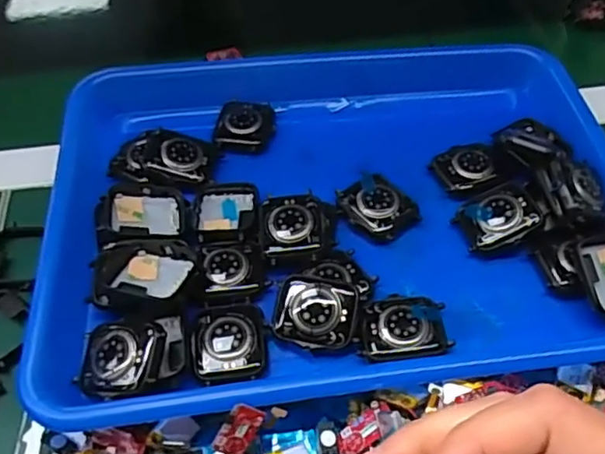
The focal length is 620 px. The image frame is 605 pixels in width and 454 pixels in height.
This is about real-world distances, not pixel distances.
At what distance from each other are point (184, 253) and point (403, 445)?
0.583 feet

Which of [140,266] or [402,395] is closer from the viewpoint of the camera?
[402,395]

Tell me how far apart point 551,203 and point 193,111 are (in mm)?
251

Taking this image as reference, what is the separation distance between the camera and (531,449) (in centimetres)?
15.7

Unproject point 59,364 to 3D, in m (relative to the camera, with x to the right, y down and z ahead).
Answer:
(-0.115, 0.065, 0.298)

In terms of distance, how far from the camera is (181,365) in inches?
11.65

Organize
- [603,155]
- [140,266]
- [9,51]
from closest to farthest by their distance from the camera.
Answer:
1. [140,266]
2. [603,155]
3. [9,51]

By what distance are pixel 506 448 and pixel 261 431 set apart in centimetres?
14.1

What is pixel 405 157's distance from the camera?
1.306 ft

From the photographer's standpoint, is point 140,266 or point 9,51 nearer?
point 140,266

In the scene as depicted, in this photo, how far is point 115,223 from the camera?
1.123 feet

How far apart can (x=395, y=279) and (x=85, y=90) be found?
226mm

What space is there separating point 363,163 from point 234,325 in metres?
0.144

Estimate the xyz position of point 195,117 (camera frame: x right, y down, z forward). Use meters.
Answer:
(-0.076, -0.079, 0.452)

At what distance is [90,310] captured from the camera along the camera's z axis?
325mm

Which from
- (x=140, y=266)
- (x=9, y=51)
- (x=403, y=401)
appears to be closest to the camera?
(x=403, y=401)

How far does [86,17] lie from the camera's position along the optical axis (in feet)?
5.560

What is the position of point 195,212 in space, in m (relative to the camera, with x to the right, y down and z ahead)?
(-0.061, -0.008, 0.357)

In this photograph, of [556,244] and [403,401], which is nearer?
[403,401]

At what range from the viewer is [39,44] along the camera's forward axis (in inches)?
68.01

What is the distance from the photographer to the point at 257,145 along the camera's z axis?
397mm

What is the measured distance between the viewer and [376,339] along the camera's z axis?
306 millimetres

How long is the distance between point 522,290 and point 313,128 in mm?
176
